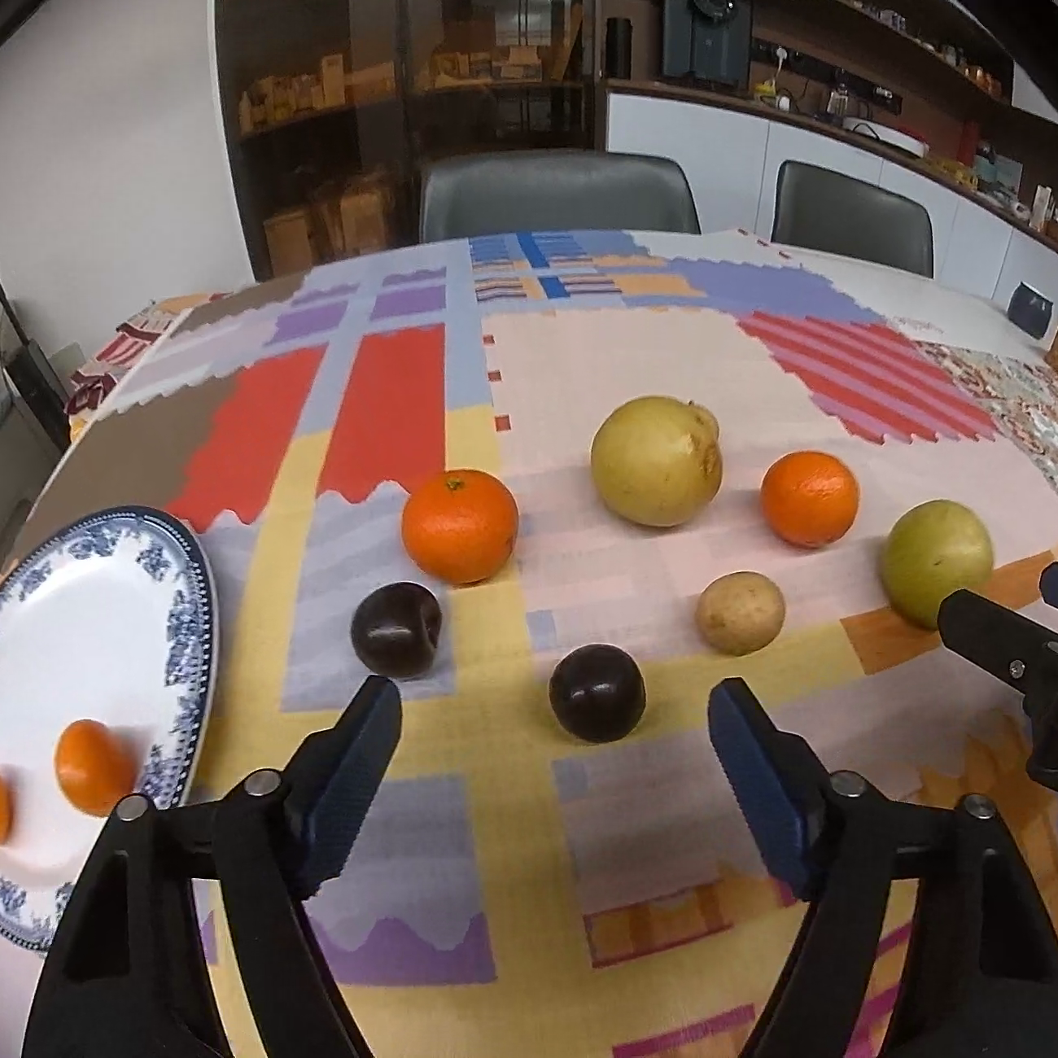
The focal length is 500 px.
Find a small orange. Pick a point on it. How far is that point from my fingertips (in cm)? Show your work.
Where the fingertips would meet: pixel (553, 684), depth: about 13.1 cm
Small orange: pixel (462, 519), depth: about 15.8 cm
Forward = object depth - fingertip depth = 15.8 - 13.1 = 2.7 cm
Right of the fingertips: about -2.9 cm
Down from the fingertips: about -4.6 cm
Total distance = sqrt(forward^2 + right^2 + down^2) = sqrt(2.7^2 + (-2.9)^2 + (-4.6)^2) = 6.1 cm
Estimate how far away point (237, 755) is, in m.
0.130
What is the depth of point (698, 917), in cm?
10.4
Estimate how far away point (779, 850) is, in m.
0.066
